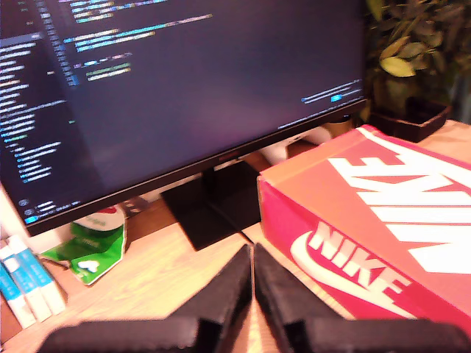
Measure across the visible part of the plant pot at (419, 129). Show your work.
Physical size ≈ 13.6 cm
Opposite edges: (378, 109), (441, 126)
Size in the image = √((441 − 378)² + (126 − 109)²) = 65 px
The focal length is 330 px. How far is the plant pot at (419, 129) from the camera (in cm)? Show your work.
Depth = focal length × physical size ÷ size in the image = 330 × 13.6 ÷ 65 = 69.0 cm
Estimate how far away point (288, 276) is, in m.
0.102
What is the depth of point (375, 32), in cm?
63.1
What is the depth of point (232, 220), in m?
0.544
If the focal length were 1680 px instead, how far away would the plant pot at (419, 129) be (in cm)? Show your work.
Depth = focal length × physical size ÷ size in the image = 1680 × 13.6 ÷ 65 = 351.5 cm
